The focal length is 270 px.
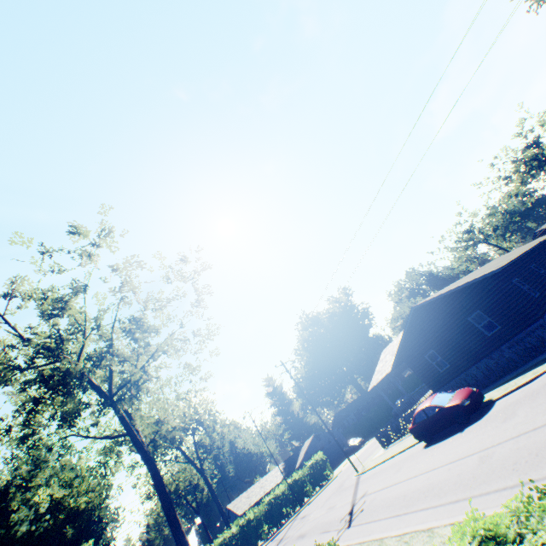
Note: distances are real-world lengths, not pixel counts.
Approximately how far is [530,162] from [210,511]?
10614 cm

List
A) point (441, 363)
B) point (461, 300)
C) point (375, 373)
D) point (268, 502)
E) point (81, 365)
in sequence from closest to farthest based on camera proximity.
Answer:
point (81, 365) → point (461, 300) → point (441, 363) → point (375, 373) → point (268, 502)

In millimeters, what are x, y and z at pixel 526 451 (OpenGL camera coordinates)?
(7212, -5079, -7758)

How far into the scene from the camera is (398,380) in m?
62.5

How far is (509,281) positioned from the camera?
18.7 metres

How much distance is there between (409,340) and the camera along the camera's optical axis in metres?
23.5

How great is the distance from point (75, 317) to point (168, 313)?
5705 millimetres

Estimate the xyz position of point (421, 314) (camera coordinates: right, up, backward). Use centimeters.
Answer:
(1206, -335, -2211)

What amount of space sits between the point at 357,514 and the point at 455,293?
15218 mm

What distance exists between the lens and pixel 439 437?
15.5m

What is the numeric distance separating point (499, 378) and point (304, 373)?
204ft

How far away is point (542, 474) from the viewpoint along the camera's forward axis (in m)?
6.46

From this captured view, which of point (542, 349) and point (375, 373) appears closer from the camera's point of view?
point (542, 349)

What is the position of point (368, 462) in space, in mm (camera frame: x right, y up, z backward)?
(8514, -16840, -24219)

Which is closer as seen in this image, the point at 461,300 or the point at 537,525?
the point at 537,525

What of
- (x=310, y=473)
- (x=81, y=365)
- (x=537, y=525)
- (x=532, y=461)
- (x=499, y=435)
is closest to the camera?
(x=537, y=525)

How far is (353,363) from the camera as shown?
231 feet

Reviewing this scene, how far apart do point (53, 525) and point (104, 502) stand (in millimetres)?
12628

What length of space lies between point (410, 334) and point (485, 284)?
23.5 feet

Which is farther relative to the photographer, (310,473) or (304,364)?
(304,364)

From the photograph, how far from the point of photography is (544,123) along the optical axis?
156 feet

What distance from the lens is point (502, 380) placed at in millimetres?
15617

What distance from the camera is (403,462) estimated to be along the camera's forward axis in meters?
16.4
